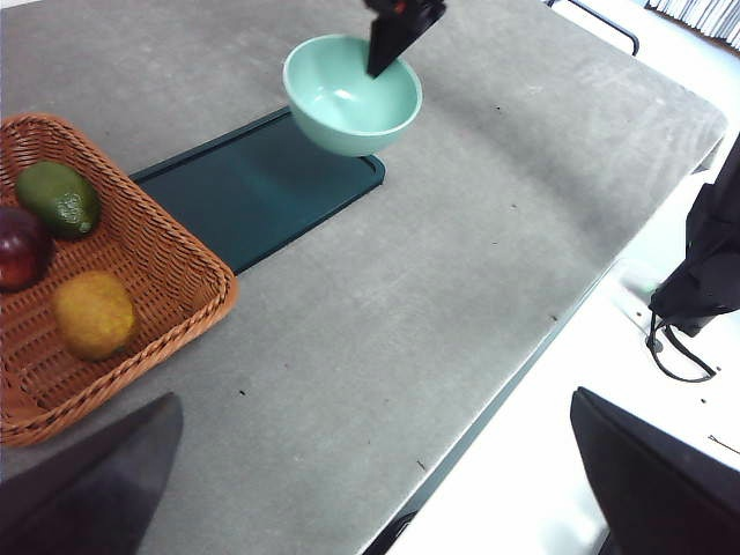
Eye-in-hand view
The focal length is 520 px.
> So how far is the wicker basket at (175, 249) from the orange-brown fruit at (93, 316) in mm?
85 mm
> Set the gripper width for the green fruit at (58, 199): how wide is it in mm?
50 mm
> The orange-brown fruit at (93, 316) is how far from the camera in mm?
394 mm
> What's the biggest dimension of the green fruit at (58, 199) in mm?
76 mm
